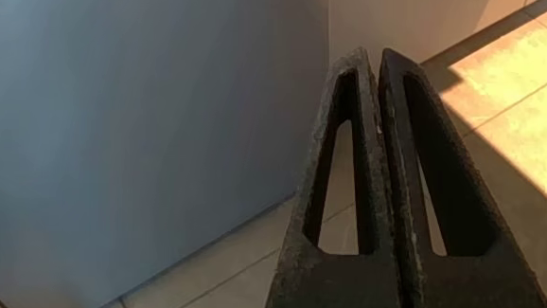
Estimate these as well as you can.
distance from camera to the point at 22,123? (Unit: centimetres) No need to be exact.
It's roughly 77 centimetres from the lens.
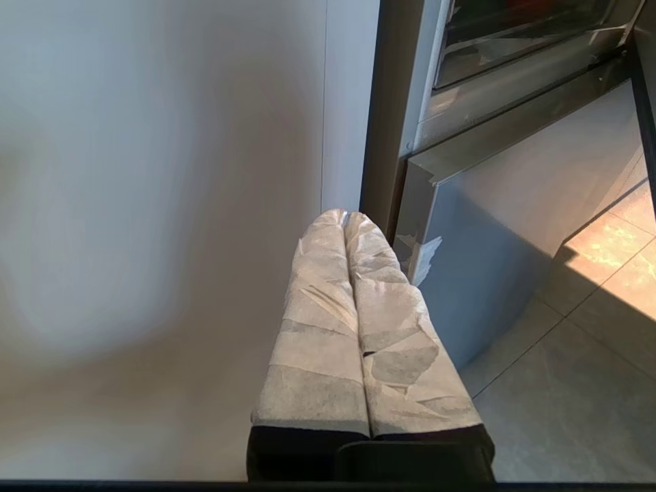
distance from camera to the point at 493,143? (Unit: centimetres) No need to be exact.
It's roughly 59 centimetres from the lens.
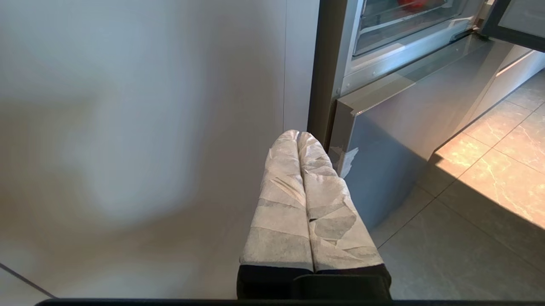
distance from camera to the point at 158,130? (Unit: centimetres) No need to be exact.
It's roughly 37 centimetres from the lens.
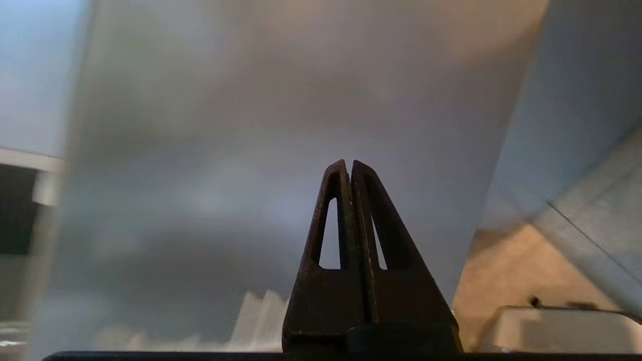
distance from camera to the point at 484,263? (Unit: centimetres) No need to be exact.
It's roughly 112 centimetres from the lens.
